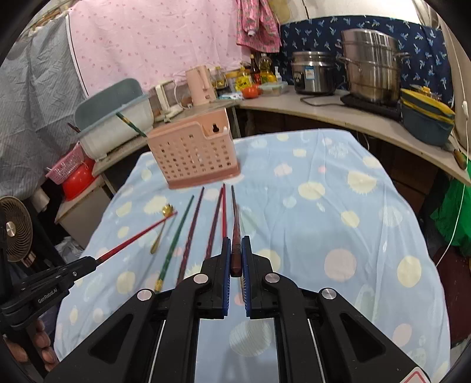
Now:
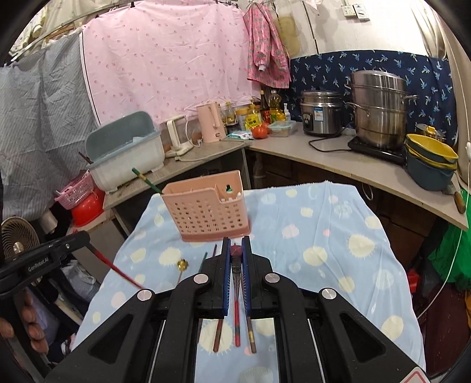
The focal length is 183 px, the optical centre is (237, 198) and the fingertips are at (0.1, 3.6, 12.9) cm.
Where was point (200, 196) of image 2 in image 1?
[184, 133]
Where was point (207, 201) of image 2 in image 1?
[192, 138]
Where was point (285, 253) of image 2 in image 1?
[278, 189]
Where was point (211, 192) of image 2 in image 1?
[196, 127]
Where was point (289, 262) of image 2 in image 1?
[283, 197]
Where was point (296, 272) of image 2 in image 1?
[291, 207]
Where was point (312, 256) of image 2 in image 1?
[309, 190]
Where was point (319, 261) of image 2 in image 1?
[317, 195]
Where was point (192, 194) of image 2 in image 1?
[176, 132]
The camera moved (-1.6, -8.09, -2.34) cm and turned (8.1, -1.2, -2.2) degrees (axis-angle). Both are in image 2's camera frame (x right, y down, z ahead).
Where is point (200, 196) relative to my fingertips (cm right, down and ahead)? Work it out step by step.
Match in image 1: (184, 133)
Lens distortion: too large to triangulate
Depth ≈ 37.9 cm
Right of the camera ≈ -7.8 cm
Down from the camera ≈ -0.3 cm
From the fingertips = (right, down, depth) − fingertips = (-7.8, -0.3, 37.9) − (0.1, 3.6, 12.9) = (-7.9, -3.9, 25.0) cm
Is that point where the fingertips would close? no
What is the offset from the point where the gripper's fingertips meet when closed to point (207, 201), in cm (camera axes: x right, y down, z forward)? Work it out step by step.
Match in image 1: (192, 138)
Lens distortion: too large to triangulate
Depth ≈ 38.7 cm
Right of the camera = (x − centre x) × depth ÷ focal length = (207 − 237) × 38.7 ÷ 183 = -6.3 cm
Down from the camera = (y − centre y) × depth ÷ focal length = (201 − 198) × 38.7 ÷ 183 = 0.6 cm
From the fingertips = (right, down, depth) − fingertips = (-6.3, 0.6, 38.7) − (0.1, 3.6, 12.9) = (-6.4, -3.0, 25.8) cm
Is that point where the fingertips would close? no
